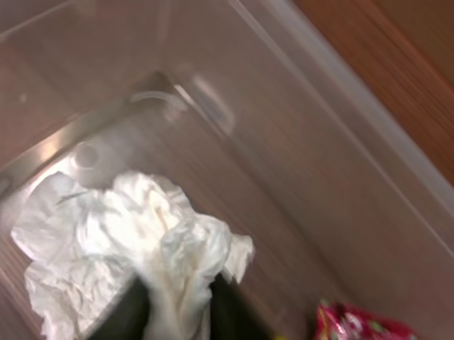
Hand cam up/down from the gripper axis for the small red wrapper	Down.
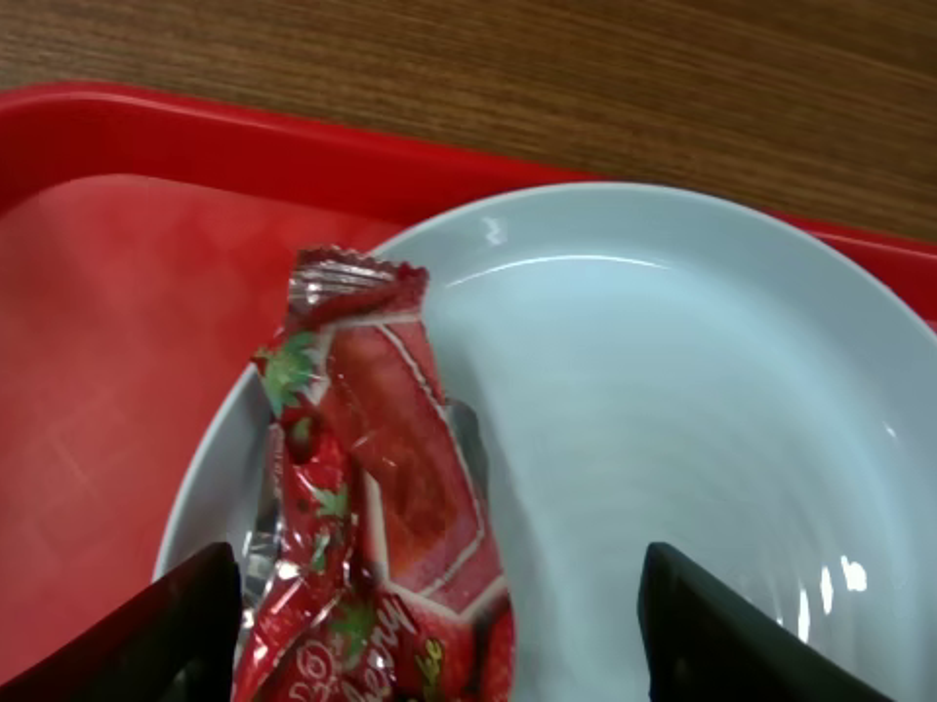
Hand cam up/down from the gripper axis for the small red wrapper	Down.
